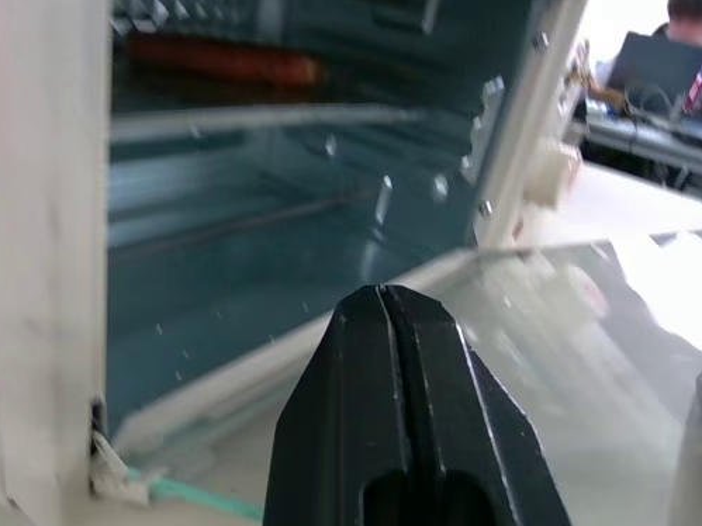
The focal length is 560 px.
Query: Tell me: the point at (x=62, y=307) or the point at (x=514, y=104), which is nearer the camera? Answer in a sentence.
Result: The point at (x=62, y=307) and the point at (x=514, y=104) differ in depth, and the closer of them is the point at (x=62, y=307).
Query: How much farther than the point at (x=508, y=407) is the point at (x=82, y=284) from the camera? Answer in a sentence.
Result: The distance from the camera to the point at (x=82, y=284) exceeds that to the point at (x=508, y=407) by 6.0 cm.
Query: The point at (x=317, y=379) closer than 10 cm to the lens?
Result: Yep
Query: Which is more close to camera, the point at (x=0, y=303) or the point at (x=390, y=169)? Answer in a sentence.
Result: Looking at the point at (x=0, y=303) and the point at (x=390, y=169), what sits nearer the lens is the point at (x=0, y=303).
